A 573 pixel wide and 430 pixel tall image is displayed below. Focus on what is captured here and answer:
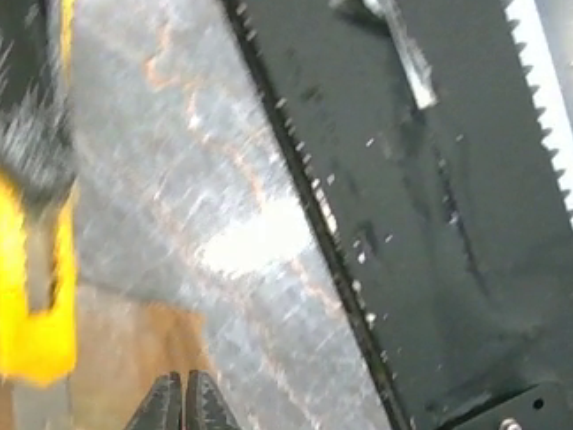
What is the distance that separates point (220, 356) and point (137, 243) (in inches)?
2.76

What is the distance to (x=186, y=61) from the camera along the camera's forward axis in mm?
316

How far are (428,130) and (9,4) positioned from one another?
0.241 meters

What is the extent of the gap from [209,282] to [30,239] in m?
0.179

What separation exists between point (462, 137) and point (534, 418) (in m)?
0.155

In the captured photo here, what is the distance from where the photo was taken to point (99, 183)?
1.022ft

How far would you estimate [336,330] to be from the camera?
352 mm

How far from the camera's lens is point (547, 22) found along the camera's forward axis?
35.6 cm

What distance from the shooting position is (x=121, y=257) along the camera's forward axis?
12.51 inches

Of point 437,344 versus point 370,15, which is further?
point 437,344

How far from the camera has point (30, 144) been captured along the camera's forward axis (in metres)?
0.144

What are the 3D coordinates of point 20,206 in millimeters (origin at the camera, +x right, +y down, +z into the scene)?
(-60, -2, 151)

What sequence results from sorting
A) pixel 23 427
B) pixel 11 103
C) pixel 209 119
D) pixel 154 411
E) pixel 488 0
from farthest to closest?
1. pixel 488 0
2. pixel 209 119
3. pixel 23 427
4. pixel 11 103
5. pixel 154 411

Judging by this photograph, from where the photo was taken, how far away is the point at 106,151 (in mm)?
310

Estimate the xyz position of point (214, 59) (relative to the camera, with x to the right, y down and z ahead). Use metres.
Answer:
(-0.033, -0.069, 0.319)

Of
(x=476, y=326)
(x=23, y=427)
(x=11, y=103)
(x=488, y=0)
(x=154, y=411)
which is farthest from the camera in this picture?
(x=476, y=326)

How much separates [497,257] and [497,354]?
5.2 cm

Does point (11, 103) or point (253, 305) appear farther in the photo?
point (253, 305)

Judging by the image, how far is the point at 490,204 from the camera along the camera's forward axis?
1.179ft

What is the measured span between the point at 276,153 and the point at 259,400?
12.3cm

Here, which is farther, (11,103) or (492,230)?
(492,230)

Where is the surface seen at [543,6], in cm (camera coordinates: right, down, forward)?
(11.8, -9.5, 35.4)

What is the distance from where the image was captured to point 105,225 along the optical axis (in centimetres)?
31.4
